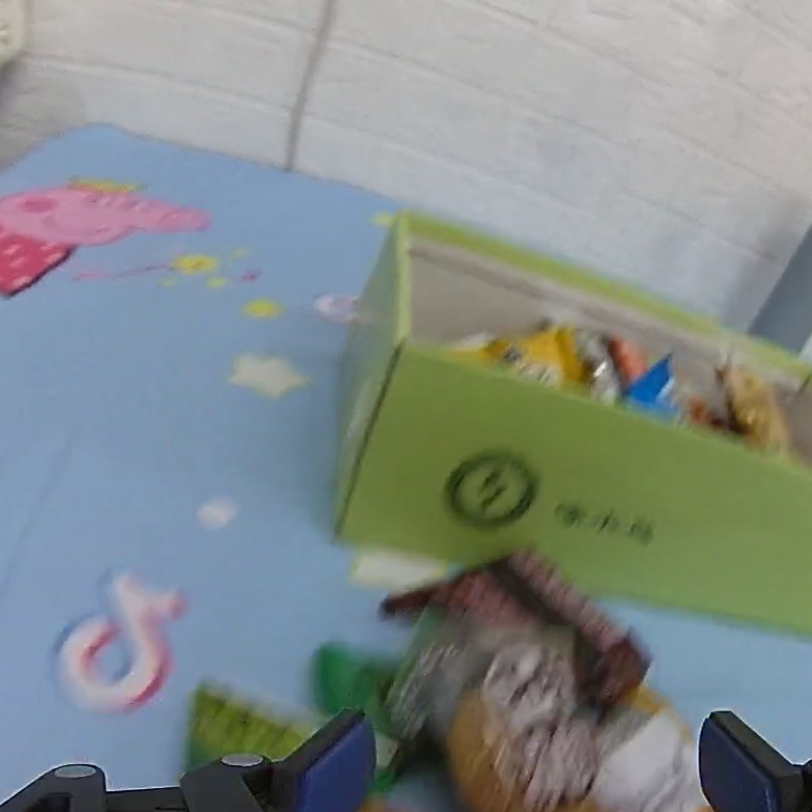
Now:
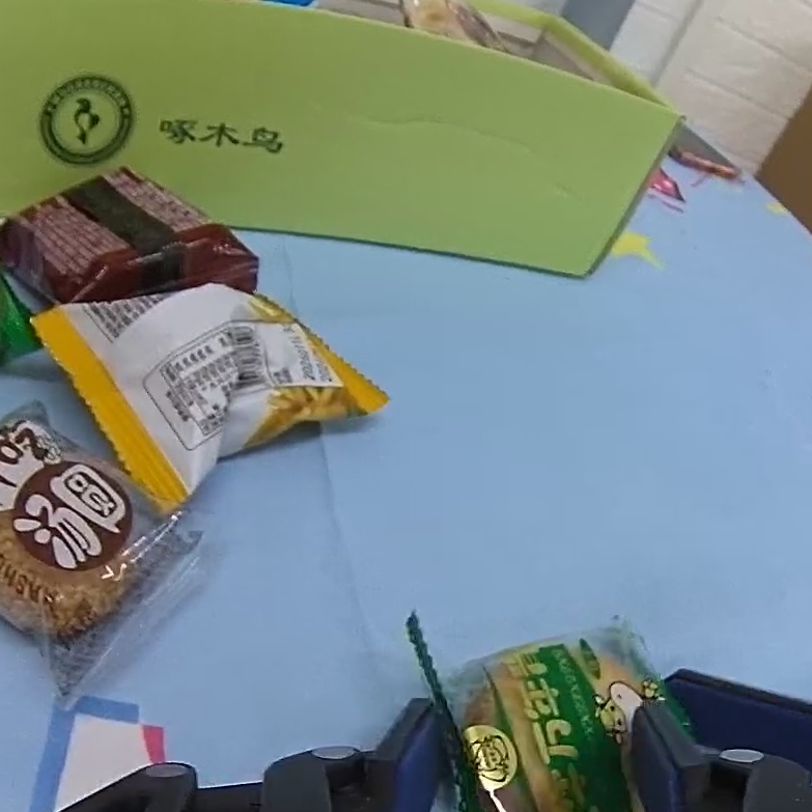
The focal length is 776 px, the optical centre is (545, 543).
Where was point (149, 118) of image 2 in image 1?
[548, 501]
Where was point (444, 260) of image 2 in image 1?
[745, 631]
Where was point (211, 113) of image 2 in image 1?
[600, 505]
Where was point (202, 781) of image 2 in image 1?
out of view
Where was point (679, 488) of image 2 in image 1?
out of view
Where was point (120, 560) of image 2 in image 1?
out of view
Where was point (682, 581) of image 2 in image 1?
out of view
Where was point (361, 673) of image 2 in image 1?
out of view
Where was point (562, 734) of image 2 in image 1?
out of view
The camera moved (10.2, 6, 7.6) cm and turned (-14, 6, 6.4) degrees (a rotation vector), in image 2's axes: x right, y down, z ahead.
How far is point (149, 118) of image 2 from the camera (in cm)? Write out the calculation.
Match in image 1: (548, 501)
Lens distortion: too large to triangulate
Depth by eye ~ 21.4 cm
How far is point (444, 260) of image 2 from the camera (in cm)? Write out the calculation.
Match in image 1: (745, 631)
Lens distortion: too large to triangulate
Depth by eye ~ 30.8 cm
